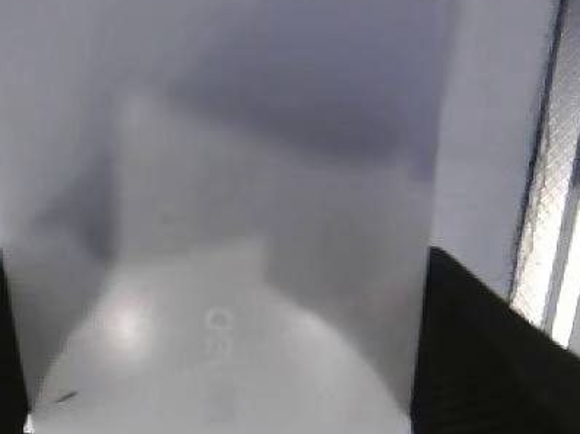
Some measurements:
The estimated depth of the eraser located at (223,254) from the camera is 0.103 m.
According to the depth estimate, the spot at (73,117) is 0.093 m from the camera.
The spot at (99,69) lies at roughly 0.091 m from the camera.
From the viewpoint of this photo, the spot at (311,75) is 0.094 m away.
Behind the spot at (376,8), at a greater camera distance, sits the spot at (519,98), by 0.092 m.
